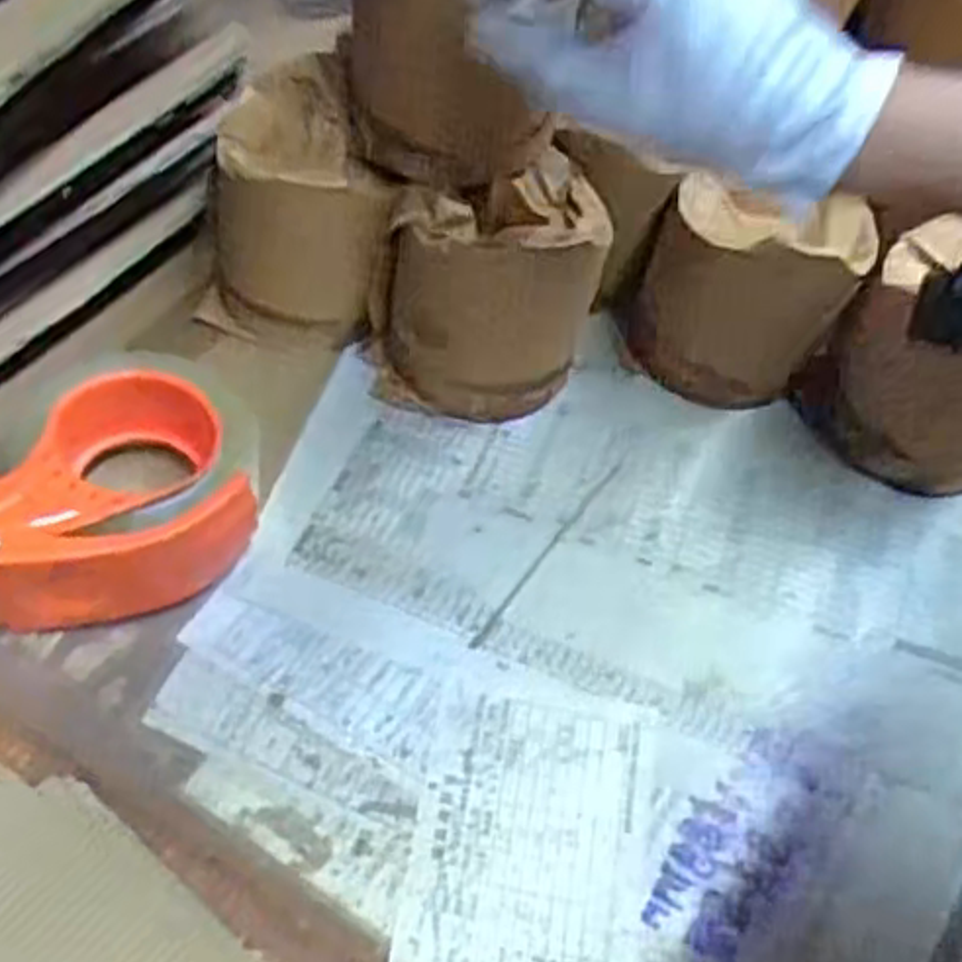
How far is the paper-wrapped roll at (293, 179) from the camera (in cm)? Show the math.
Endpoints: (319, 52), (287, 335)
Actual size: about 15.3 cm
Size in pixels = sqrt((319 - 287)^2 + (335 - 52)^2) = 285 px
Focal length: about 1180 px
Depth = focal length * actual size / size in pixels = 1180 * 15.3 / 285 = 63.3 cm
